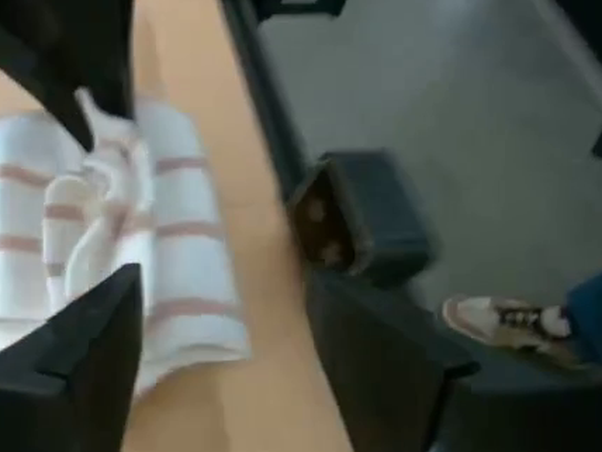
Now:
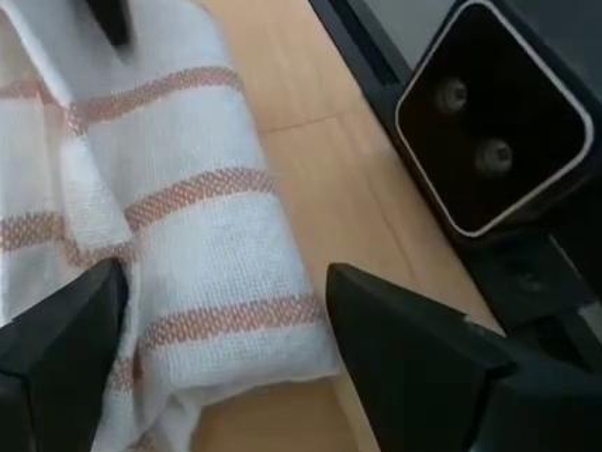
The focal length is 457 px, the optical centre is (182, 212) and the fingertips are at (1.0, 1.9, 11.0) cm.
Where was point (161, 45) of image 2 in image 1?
[159, 140]
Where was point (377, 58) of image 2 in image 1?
[294, 166]
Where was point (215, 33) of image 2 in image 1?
[195, 136]
